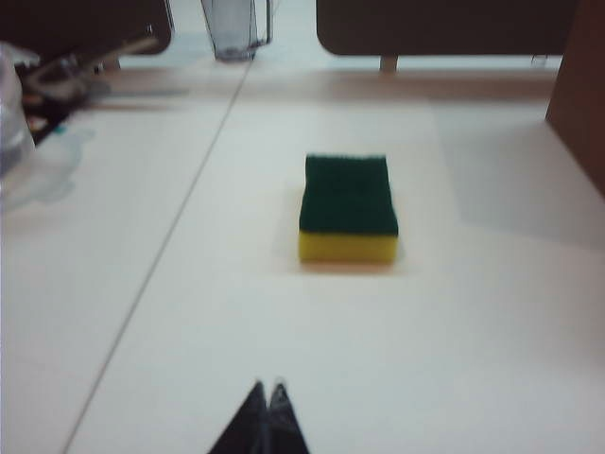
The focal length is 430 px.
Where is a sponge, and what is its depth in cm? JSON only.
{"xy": [347, 224], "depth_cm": 30.1}
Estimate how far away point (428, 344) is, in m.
0.255
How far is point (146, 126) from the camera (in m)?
0.495
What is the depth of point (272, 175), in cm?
40.6
